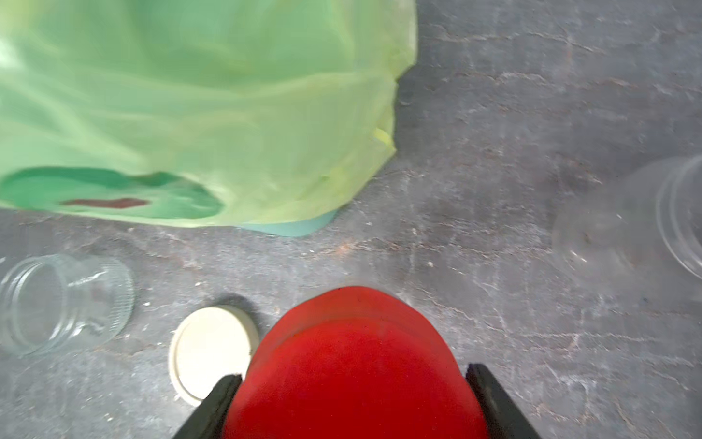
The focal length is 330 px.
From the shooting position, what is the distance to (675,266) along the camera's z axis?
0.523ft

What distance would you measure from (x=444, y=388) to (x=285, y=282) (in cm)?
24.5

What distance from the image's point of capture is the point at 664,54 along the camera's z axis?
28.1cm

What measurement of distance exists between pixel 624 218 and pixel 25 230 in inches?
21.85

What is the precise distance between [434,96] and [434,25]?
0.232ft

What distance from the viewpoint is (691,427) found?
238mm

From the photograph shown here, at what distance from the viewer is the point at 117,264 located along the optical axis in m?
0.321

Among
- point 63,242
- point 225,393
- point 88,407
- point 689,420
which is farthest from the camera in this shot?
point 63,242

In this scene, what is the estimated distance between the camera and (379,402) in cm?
7.0

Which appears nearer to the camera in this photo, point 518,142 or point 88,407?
point 518,142

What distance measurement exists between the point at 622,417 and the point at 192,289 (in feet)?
1.224

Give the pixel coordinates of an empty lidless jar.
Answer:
(63, 304)

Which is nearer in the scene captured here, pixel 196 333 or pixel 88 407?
pixel 196 333

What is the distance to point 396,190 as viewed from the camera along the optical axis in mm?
300

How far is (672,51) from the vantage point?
0.919 ft

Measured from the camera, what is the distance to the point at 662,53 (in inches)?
11.06

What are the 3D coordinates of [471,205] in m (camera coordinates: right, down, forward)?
(0.106, -0.012, 0.287)

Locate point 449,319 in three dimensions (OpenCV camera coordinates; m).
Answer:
(0.082, 0.078, 0.275)
